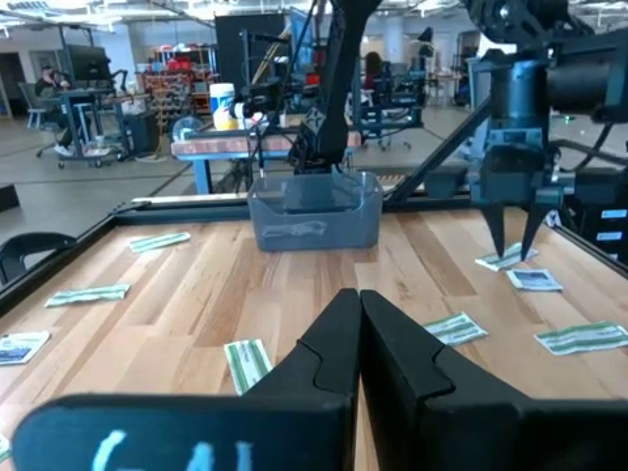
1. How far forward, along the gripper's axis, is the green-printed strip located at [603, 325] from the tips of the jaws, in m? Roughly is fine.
0.27 meters
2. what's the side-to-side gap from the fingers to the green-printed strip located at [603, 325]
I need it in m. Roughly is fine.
right: 0.27 meters
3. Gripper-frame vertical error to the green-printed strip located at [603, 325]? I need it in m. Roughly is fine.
down: 0.17 meters
